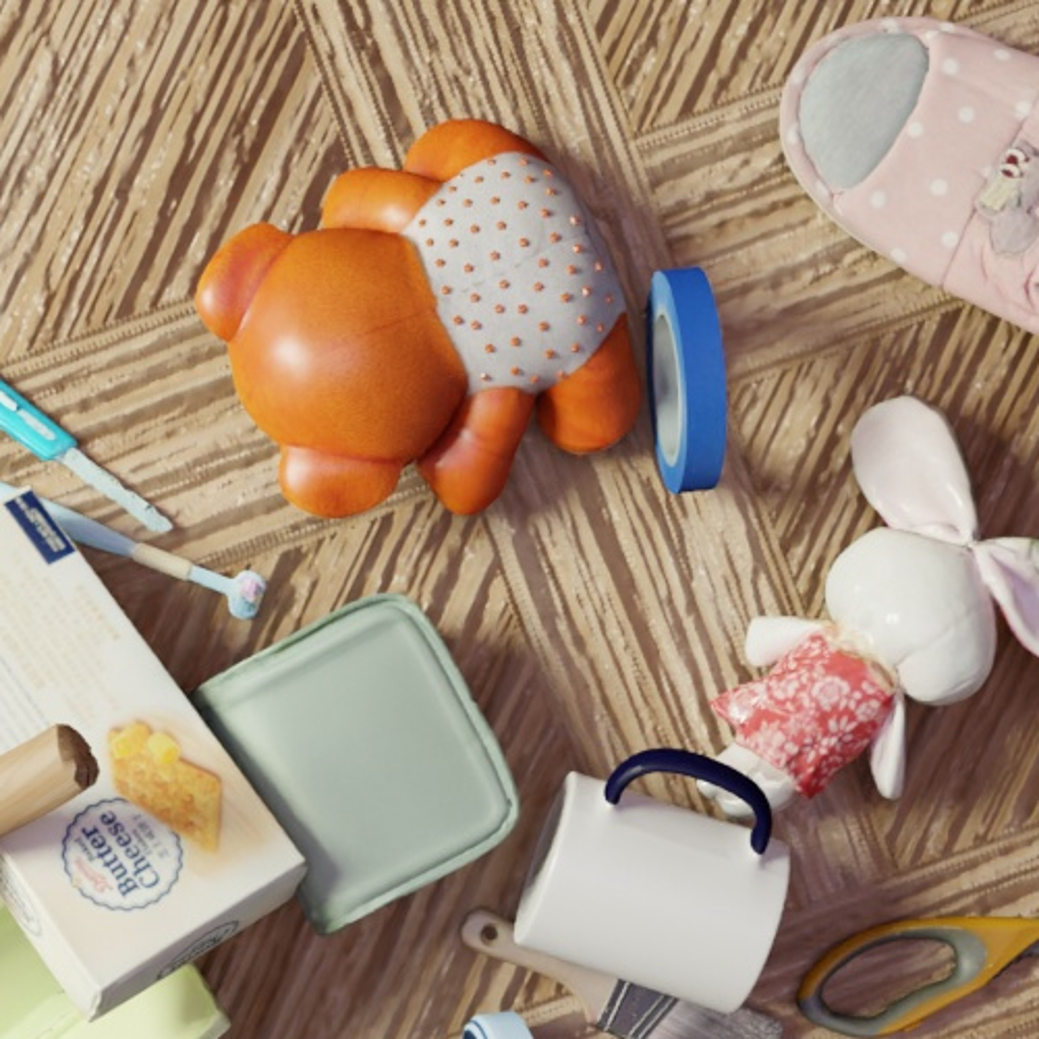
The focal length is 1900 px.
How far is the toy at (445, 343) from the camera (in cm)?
81.9
